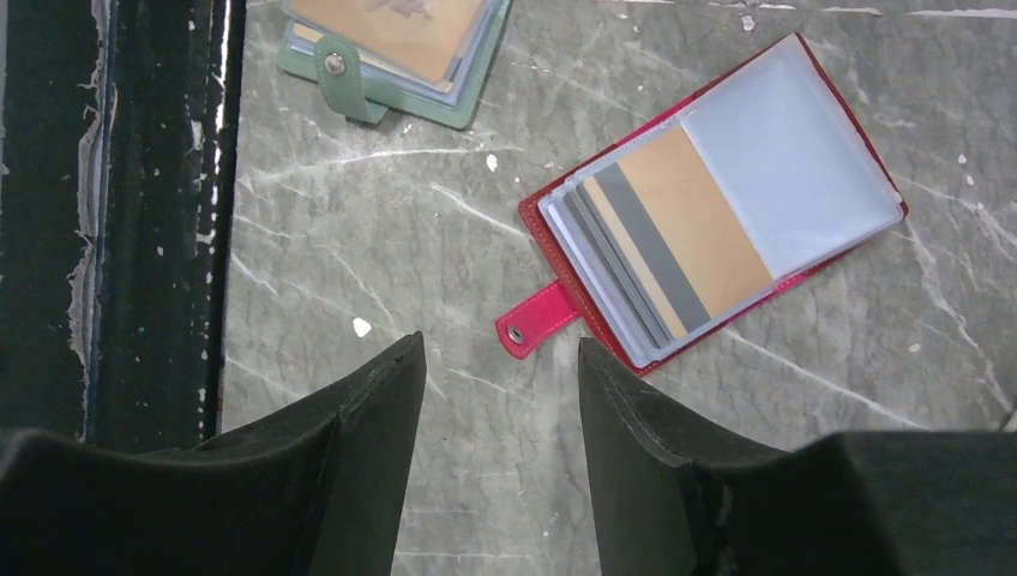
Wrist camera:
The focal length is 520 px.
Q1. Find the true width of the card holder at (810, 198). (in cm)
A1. 9.7 cm.

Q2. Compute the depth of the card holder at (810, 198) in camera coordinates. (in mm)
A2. 237 mm.

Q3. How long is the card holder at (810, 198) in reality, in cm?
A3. 18.7 cm.

